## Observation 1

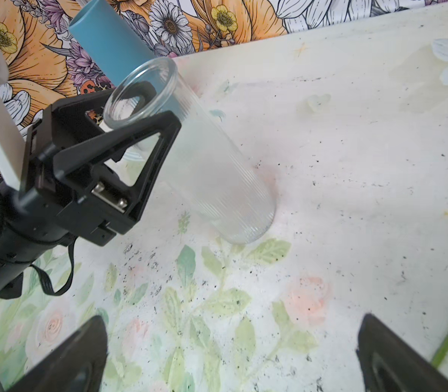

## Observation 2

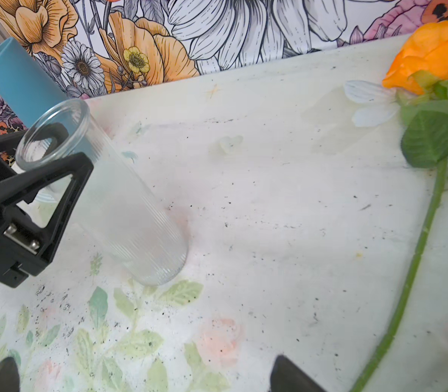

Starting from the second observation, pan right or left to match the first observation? Left
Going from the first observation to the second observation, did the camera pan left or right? Right
